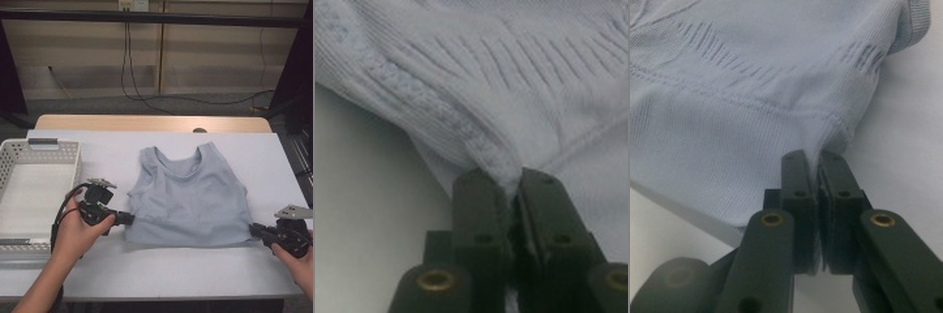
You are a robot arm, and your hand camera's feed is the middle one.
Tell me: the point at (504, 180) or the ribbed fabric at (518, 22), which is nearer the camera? the point at (504, 180)
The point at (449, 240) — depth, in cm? about 9.1 centimeters
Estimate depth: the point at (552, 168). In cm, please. about 14.5 centimeters
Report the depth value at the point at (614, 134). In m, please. about 0.171 meters
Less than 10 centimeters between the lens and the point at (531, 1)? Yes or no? no
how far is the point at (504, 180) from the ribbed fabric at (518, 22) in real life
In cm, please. about 8.1 centimeters
